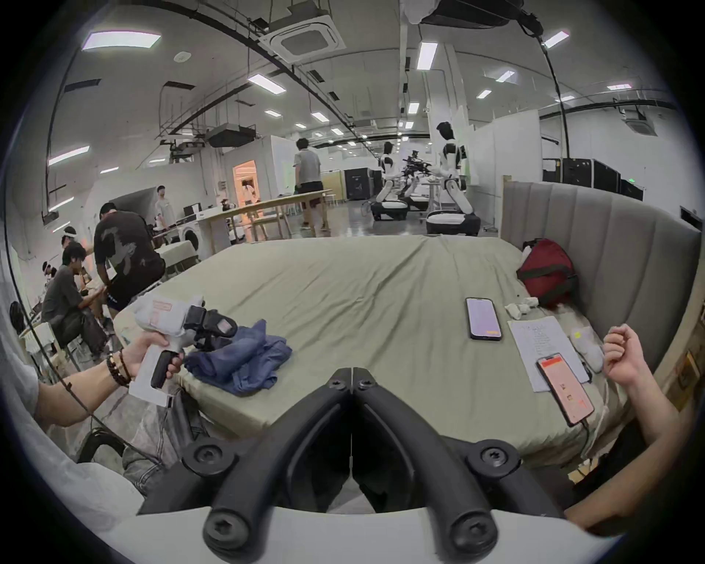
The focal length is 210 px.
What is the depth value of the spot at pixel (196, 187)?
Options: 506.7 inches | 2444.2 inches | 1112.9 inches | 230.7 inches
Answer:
230.7 inches
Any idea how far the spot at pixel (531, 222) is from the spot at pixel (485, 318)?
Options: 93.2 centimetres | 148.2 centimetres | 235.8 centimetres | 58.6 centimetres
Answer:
58.6 centimetres
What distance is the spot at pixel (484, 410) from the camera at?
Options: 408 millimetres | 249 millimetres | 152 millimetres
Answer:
249 millimetres
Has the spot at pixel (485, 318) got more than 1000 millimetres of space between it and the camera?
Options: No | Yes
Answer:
No
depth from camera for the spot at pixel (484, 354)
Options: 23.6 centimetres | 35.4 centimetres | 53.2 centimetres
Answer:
35.4 centimetres
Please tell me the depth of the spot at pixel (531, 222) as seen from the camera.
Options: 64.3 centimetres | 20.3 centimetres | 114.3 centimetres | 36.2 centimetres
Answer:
64.3 centimetres
